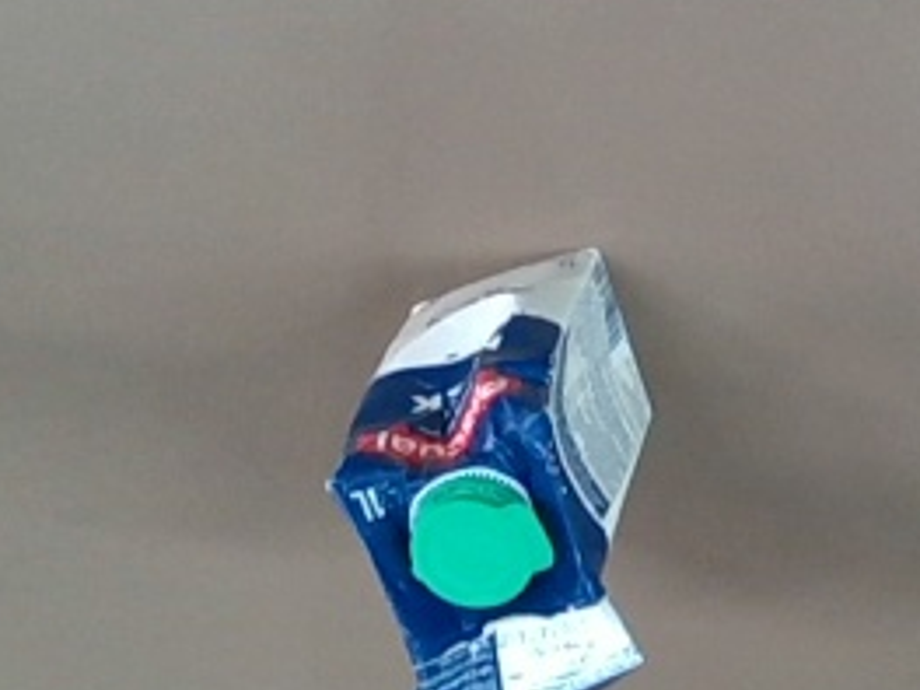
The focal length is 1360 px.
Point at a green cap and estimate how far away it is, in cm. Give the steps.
Pixel: (480, 544)
Endpoints: (441, 476), (504, 602)
Size in the image = sqrt((504 - 441)**2 + (602 - 476)**2) = 141 px
Actual size ~ 3.4 cm
Depth = focal length * actual size / size in the image = 1360 * 3.4 / 141 = 32.8 cm
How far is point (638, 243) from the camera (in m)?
0.503
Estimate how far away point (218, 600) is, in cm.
54.2
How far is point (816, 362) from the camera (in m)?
0.512
